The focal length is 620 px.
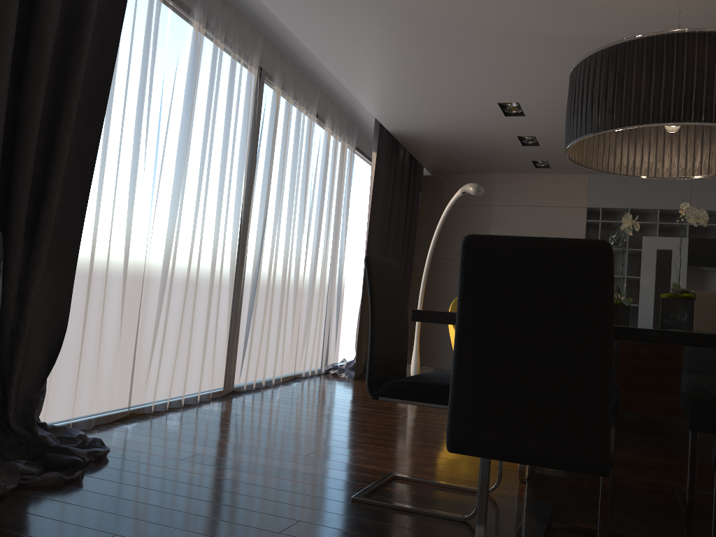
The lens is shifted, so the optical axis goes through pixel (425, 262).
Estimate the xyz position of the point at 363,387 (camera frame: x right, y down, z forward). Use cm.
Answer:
(-56, 113, 557)

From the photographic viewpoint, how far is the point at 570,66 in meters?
4.24

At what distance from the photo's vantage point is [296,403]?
174 inches

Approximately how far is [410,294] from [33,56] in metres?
5.92

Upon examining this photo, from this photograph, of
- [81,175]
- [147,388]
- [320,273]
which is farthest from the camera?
[320,273]

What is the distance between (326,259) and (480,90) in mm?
2322

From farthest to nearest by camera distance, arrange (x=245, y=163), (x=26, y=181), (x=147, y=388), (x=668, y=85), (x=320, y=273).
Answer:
(x=320, y=273) > (x=245, y=163) > (x=147, y=388) > (x=26, y=181) > (x=668, y=85)

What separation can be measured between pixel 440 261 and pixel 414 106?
2.91 metres

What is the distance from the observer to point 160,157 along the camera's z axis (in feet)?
11.7

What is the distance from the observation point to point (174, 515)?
82.0 inches

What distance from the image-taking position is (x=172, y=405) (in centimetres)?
384

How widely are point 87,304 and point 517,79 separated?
127 inches

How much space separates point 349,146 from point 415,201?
1505mm

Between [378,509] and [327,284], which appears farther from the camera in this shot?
[327,284]

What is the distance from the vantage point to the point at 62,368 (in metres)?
2.98

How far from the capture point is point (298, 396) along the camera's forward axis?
4.77 metres

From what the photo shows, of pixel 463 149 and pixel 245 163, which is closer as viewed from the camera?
pixel 245 163

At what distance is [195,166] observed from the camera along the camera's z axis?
390 centimetres

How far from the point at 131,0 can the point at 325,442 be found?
2570 mm

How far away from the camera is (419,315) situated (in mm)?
2039

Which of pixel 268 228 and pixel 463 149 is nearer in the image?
pixel 268 228

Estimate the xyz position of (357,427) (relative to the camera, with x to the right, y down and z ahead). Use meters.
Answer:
(-0.42, 1.01, 3.77)

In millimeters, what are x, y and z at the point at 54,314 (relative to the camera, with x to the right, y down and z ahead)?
(-1636, 229, 2713)
